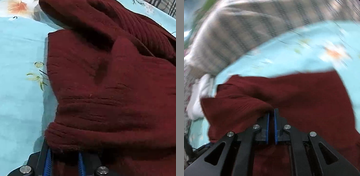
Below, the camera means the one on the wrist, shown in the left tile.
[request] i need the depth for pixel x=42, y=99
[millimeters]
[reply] 132
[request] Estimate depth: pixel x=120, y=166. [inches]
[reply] 4.2
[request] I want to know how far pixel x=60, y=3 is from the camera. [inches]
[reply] 7.9
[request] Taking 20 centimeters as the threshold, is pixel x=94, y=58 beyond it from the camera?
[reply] No.
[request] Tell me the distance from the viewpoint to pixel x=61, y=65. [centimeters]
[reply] 15.3
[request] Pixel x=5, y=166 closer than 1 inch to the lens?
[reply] No.
